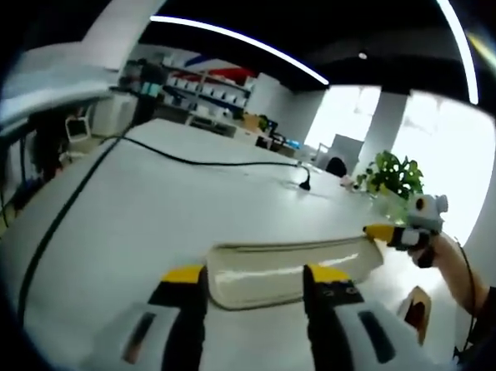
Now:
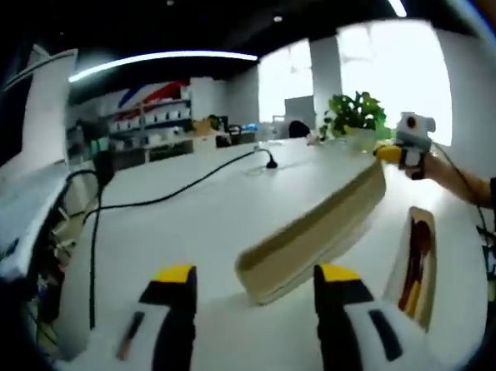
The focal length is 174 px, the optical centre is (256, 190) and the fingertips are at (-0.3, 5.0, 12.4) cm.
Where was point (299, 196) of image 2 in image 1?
[311, 227]
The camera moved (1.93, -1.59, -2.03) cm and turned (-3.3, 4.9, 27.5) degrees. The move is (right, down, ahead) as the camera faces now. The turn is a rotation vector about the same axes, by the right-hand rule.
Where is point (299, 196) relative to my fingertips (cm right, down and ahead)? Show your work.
Same point in image 1: (311, 227)
Lens distortion: too large to triangulate
Depth ~ 32.9 cm
Right of the camera = (x - centre x) * depth / focal length = (299 - 256) * 32.9 / 174 = 8.1 cm
Down from the camera = (y - centre y) * depth / focal length = (196 - 190) * 32.9 / 174 = 1.1 cm
Offset = (right, down, depth) - fingertips = (8.1, 1.1, 32.9) - (-0.3, 5.0, 12.4) = (8.4, -3.9, 20.5) cm
If I closed now, would that point be between the fingertips? no
